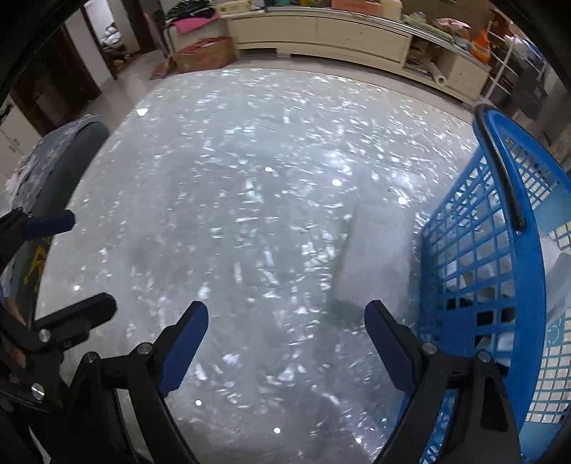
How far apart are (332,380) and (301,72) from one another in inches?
16.46

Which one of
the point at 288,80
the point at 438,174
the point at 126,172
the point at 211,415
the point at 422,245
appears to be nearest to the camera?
the point at 211,415

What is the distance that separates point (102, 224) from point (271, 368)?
258mm

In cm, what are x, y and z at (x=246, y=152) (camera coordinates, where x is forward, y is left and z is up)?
(22.1, 4.4, 9.8)

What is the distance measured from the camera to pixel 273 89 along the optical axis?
0.265m

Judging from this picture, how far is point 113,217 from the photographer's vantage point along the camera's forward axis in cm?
20.5

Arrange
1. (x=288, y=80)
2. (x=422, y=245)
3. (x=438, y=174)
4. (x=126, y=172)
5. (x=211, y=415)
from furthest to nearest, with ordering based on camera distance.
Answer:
1. (x=288, y=80)
2. (x=126, y=172)
3. (x=438, y=174)
4. (x=422, y=245)
5. (x=211, y=415)

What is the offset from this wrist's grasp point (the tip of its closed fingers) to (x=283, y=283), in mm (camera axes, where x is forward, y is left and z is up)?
(43, 3, 5)

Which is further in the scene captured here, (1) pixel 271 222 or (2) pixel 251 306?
(1) pixel 271 222

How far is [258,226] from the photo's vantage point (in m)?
0.190

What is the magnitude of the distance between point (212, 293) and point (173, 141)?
0.678ft

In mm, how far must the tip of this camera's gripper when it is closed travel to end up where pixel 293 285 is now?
42

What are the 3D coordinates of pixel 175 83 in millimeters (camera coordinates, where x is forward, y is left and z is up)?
(304, 220, 315)

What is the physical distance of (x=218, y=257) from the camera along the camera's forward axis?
182mm

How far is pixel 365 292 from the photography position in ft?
0.542

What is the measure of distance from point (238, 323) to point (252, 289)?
0.030 metres

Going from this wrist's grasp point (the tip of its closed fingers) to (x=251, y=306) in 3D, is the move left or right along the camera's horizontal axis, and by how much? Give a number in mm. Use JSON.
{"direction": "left", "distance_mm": 29}

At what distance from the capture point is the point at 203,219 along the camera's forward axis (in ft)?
0.640

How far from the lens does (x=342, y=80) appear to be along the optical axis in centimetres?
27.3

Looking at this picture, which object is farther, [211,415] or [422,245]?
[422,245]

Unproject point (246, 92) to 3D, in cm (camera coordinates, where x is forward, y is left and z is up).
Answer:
(26.6, 6.0, 22.3)

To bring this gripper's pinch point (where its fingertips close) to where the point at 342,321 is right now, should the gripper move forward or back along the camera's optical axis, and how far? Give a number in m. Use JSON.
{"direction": "forward", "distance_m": 0.030}

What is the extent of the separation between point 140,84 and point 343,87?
6.711 feet

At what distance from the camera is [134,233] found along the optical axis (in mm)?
195

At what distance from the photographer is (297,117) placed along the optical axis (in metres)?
0.238

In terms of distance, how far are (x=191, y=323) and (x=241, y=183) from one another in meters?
0.152
